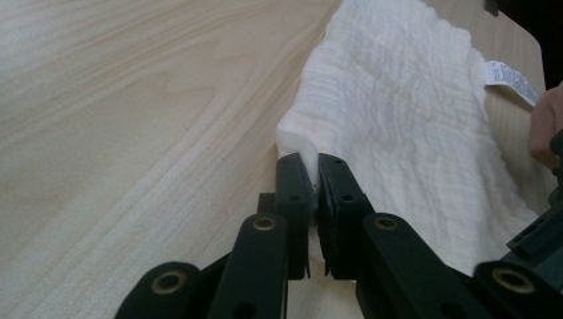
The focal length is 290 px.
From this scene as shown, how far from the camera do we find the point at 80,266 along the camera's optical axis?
93 mm

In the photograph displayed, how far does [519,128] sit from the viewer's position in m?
0.253

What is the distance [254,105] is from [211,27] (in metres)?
0.059

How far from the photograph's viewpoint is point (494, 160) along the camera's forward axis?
0.199 metres

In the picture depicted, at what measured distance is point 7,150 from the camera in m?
0.101

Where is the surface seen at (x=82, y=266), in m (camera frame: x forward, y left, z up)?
(0.093, 0.065, -0.035)

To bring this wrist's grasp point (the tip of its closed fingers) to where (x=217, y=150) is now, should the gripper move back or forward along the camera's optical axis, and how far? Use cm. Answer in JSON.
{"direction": "forward", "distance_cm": 1.8}

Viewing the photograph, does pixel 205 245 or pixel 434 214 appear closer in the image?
pixel 205 245

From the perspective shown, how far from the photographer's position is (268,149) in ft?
0.470

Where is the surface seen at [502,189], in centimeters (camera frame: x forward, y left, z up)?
(18.6, -14.4, -1.9)

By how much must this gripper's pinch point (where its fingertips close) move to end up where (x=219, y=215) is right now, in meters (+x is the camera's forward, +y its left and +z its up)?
(0.005, 0.035, -0.016)

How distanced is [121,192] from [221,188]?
0.038m

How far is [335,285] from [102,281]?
0.088 meters

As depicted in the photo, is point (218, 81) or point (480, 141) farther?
point (480, 141)

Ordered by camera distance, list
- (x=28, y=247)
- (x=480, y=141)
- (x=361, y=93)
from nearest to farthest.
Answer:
(x=28, y=247) < (x=361, y=93) < (x=480, y=141)

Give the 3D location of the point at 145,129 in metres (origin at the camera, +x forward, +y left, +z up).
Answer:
(0.124, 0.059, 0.013)

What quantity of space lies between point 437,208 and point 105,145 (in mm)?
161

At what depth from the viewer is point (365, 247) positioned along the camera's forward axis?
6.7 cm

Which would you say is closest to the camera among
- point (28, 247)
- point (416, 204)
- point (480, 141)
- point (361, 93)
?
point (28, 247)

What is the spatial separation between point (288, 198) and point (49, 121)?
10.0 centimetres

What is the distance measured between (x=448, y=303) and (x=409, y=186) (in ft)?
0.371

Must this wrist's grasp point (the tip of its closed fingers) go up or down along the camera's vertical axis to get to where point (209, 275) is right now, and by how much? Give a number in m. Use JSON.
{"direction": "down", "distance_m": 0.018}

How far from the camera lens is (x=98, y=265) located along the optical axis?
0.095 meters

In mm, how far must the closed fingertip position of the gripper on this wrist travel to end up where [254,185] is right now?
28

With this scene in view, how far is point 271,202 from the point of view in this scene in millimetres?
86

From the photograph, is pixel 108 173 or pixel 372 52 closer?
pixel 108 173

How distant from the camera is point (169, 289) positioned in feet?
0.180
